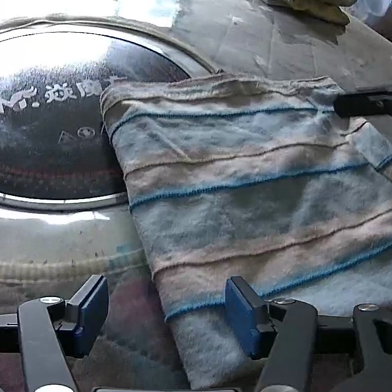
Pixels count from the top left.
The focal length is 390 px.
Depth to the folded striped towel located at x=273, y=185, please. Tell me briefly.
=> 22.4 centimeters.
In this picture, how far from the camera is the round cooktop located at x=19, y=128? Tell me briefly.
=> Approximately 24.6 centimeters.
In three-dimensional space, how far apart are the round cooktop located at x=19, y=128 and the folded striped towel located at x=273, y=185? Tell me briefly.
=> Just about 17.5 centimeters.
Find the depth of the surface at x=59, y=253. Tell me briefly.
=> Approximately 18.8 centimeters.
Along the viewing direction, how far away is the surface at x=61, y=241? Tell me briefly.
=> Maybe 19.3 centimeters.
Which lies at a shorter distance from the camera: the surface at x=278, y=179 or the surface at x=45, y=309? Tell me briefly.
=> Closer: the surface at x=45, y=309
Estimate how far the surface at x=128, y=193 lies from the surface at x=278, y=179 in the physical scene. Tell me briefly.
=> 8.9 centimeters or so.
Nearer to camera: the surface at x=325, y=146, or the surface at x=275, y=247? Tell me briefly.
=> The surface at x=275, y=247 is closer to the camera.
